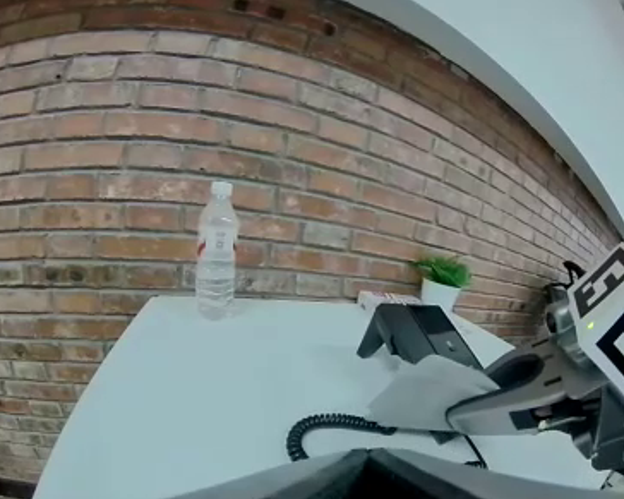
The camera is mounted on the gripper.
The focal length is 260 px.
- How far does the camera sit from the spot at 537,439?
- 18.3 cm.
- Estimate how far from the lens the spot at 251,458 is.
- 17.2 cm.
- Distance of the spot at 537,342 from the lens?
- 16.4 cm.
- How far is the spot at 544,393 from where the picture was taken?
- 10.7 cm.
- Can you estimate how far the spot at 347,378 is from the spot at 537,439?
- 26.9 cm.
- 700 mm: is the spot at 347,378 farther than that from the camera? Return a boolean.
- False
